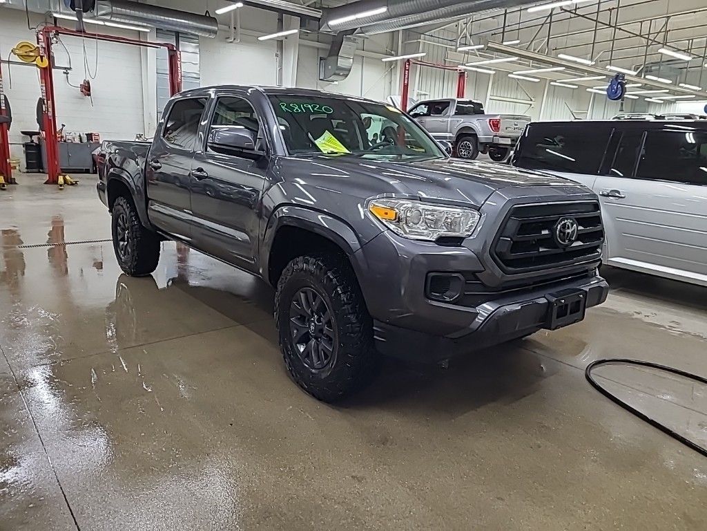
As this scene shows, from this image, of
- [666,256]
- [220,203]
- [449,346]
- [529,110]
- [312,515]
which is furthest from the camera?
[529,110]

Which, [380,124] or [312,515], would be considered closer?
[312,515]

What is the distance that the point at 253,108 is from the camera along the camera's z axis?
11.0 ft

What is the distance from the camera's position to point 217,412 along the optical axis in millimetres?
2670

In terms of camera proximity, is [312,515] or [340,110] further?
[340,110]

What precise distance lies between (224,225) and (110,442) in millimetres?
1521

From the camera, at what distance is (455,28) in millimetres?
21484

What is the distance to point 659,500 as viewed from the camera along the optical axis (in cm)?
213

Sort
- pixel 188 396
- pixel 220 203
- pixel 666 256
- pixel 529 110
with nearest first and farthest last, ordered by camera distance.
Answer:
pixel 188 396
pixel 220 203
pixel 666 256
pixel 529 110

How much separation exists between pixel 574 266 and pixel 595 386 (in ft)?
2.85

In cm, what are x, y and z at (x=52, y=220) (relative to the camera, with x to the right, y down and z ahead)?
(-452, -67, 791)

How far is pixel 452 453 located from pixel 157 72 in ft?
55.9

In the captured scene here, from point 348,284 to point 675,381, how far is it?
7.36ft

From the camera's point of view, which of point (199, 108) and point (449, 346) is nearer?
point (449, 346)

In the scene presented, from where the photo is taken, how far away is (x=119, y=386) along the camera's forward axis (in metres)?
2.90

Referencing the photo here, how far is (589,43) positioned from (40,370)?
933 inches

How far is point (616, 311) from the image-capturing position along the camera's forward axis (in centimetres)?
462

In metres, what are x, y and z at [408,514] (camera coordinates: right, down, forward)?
(0.21, 0.94, 1.99)

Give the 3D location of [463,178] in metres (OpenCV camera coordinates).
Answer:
(0.53, -0.41, 2.51)

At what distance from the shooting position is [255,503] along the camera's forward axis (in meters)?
2.02

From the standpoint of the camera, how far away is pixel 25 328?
3.68 m

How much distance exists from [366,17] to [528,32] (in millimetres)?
10403

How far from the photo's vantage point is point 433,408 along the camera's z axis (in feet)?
9.19
